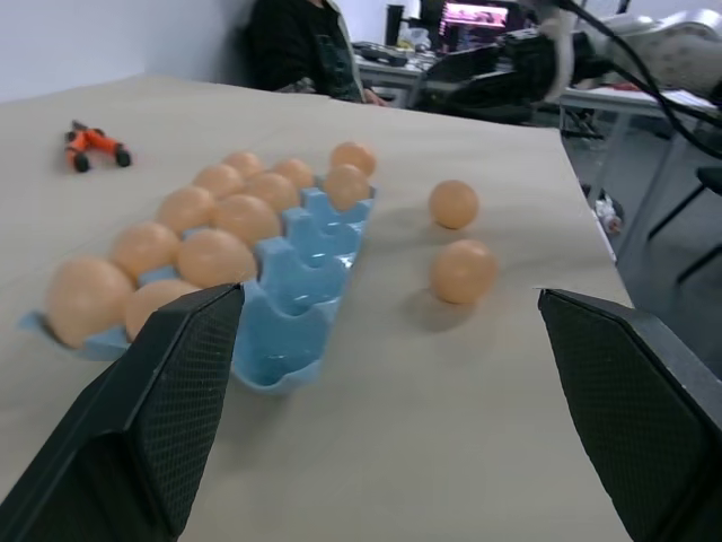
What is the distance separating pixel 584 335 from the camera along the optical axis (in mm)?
84

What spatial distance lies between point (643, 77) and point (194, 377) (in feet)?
1.42

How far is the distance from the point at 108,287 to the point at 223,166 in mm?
167

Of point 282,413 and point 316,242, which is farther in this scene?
point 316,242

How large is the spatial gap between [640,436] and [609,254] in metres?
0.36

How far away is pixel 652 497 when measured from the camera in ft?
0.21

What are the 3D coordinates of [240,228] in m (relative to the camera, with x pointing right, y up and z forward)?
(-0.073, 0.027, 0.279)

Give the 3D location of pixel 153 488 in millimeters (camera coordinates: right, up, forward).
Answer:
(-29, -30, 62)

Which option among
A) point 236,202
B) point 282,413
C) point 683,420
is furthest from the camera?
point 236,202

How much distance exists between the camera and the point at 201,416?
7.8cm

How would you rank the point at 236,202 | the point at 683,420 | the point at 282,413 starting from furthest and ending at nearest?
the point at 236,202, the point at 282,413, the point at 683,420

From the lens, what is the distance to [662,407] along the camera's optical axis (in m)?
0.06

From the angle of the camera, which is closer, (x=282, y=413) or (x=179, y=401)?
(x=179, y=401)

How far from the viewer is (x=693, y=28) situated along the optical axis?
0.35 meters

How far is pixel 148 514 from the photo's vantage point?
6.3 cm

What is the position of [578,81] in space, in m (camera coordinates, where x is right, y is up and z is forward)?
(0.191, 0.166, 0.383)

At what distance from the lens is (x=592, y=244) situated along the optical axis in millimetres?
394

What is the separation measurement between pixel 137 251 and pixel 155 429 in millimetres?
208

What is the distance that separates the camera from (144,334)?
0.07 metres

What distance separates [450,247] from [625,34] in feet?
0.82

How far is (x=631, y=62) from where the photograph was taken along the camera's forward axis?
36.7 cm

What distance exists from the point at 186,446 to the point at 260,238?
218 millimetres

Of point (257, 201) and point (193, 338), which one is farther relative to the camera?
point (257, 201)
